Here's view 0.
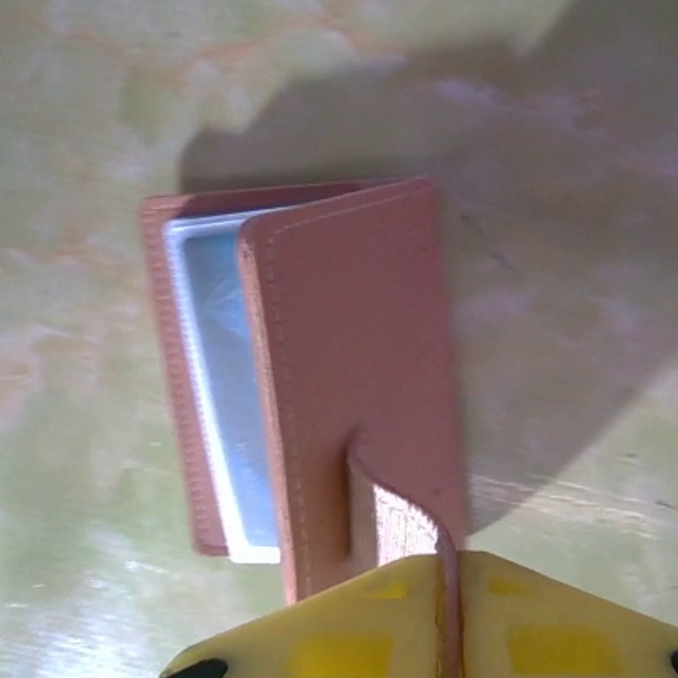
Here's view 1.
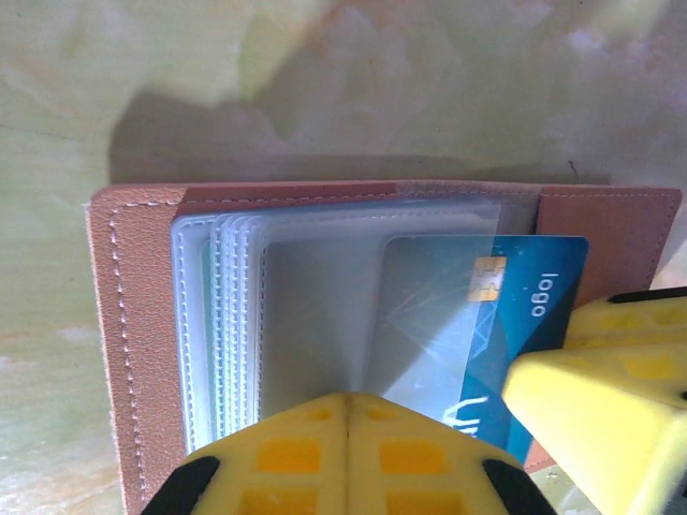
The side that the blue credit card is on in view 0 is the left.
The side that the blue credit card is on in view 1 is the right.
